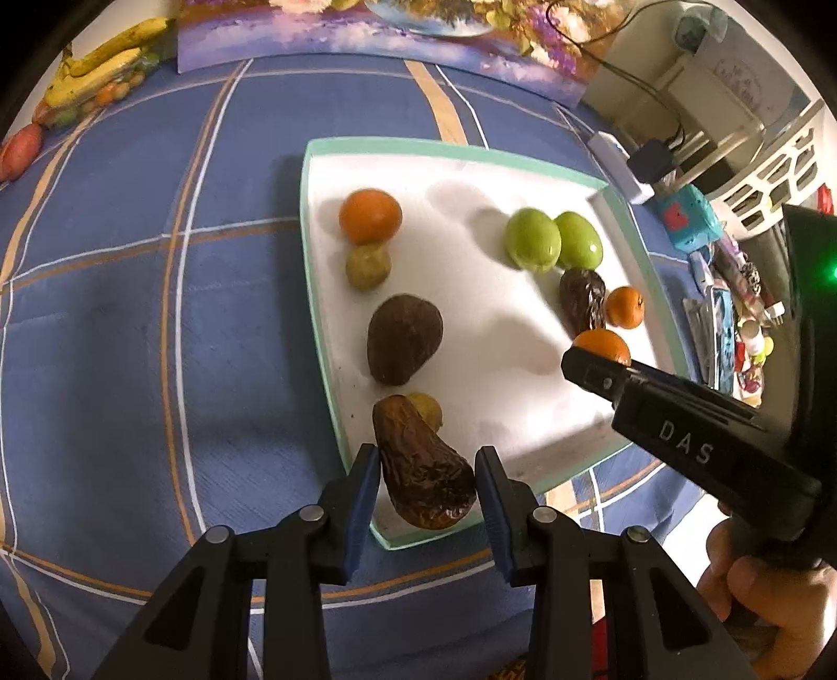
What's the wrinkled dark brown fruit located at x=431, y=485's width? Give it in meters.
My estimate is 0.026 meters.
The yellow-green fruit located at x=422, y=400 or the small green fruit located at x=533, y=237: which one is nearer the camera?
Closer: the yellow-green fruit
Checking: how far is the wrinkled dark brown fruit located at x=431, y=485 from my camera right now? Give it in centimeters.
It's 9.9 centimeters away.
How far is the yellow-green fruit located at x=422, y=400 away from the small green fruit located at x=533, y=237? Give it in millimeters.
My estimate is 123 millimeters.
